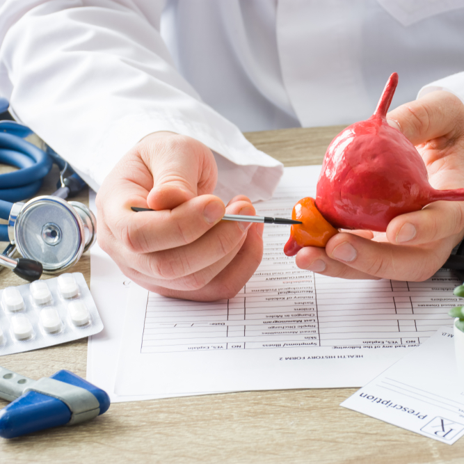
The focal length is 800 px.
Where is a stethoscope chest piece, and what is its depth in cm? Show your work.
Location: (52, 232)
Edge pixels: (8, 224), (94, 238)
Apparent span = sqrt((94 - 8)^2 + (238 - 224)^2) = 87 px
Actual span: about 6.0 cm
Depth = focal length * actual span / apparent span = 800 * 6.0 / 87 = 55.2 cm
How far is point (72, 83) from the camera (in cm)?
63.3
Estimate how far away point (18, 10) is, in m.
0.69
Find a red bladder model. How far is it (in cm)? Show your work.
Location: (366, 181)
Edge pixels: (284, 249), (412, 143)
Apparent span = sqrt((412 - 284)^2 + (249 - 143)^2) = 166 px
Actual span: about 9.2 cm
Depth = focal length * actual span / apparent span = 800 * 9.2 / 166 = 44.3 cm
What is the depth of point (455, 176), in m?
0.52
